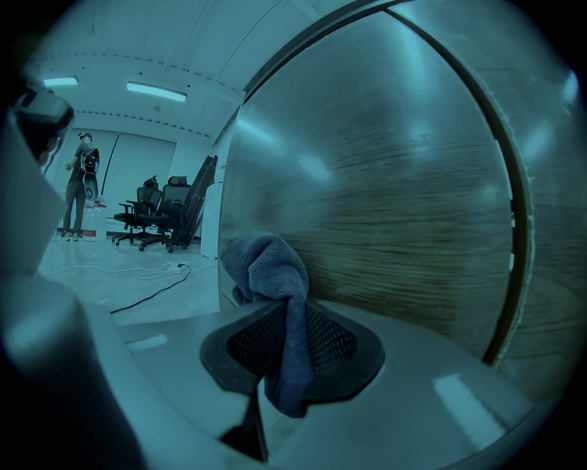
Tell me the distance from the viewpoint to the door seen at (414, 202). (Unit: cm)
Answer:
6.3 centimeters.
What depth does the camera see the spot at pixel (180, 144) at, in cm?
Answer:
242.4 centimeters.
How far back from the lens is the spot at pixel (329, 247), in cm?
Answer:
10.1 centimeters.
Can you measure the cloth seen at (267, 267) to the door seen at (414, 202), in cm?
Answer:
10.8 centimeters.
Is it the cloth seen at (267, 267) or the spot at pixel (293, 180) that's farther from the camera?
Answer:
The spot at pixel (293, 180).
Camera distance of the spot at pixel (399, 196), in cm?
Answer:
6.9 centimeters.
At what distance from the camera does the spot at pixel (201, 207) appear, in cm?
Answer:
208.6 centimeters.
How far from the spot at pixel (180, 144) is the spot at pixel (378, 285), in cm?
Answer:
434.1 centimeters.
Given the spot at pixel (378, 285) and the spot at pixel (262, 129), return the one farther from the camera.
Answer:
The spot at pixel (262, 129).
